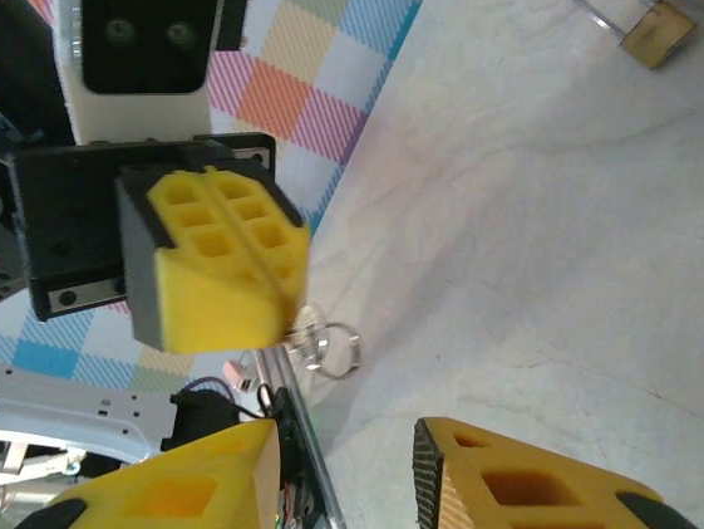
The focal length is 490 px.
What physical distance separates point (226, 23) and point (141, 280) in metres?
0.091

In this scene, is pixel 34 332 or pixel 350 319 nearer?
pixel 350 319

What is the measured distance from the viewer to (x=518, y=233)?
35.8cm

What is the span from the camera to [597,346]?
0.906 feet

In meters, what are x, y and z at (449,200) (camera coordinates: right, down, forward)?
(0.088, -0.058, 0.449)

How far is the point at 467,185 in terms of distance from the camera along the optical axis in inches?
17.00

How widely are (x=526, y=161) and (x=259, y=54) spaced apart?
460mm

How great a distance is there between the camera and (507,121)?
410 millimetres

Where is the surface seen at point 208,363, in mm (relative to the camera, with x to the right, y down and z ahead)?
(-245, 170, 838)

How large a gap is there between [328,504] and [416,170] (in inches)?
13.44

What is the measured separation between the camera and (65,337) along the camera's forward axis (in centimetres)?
74.3

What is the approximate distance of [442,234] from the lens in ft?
1.448

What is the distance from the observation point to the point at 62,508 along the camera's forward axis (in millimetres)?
62

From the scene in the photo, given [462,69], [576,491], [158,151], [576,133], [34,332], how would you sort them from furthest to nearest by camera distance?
[34,332] > [462,69] > [576,133] > [158,151] > [576,491]

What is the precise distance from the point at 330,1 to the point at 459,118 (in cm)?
33.9

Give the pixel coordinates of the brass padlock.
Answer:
(649, 27)

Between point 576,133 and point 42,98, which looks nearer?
point 42,98

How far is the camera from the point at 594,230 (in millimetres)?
302
